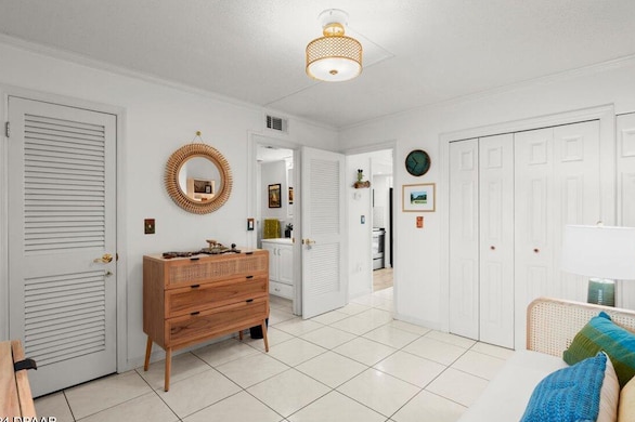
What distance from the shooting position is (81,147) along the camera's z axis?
8.58ft

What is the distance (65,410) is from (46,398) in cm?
30

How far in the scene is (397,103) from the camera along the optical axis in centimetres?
371

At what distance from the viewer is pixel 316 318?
418 centimetres

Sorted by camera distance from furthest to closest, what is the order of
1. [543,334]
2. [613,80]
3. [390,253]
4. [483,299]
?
[390,253]
[483,299]
[613,80]
[543,334]

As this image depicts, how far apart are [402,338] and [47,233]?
3.32 metres

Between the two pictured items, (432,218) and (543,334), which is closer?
(543,334)

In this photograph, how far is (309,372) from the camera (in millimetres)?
2796

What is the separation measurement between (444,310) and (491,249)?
0.85m

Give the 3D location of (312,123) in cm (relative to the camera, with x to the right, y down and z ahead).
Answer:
(-7, -117, 445)

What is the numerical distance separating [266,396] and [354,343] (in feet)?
4.03

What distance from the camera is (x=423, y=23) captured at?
213 centimetres

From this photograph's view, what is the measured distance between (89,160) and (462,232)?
141 inches

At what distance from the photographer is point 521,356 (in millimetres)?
2002

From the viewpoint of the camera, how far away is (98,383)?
8.56ft

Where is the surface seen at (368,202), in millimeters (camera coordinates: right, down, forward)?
(813, -130, 5268)

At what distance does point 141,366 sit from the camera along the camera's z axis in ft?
9.51

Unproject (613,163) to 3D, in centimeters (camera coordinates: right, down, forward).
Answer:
(241, -38, 272)

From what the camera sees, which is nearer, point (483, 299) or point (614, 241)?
point (614, 241)

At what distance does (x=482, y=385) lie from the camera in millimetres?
2567

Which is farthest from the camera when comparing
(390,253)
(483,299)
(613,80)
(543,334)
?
(390,253)

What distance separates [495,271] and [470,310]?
1.65 feet

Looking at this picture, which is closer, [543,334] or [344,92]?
[543,334]
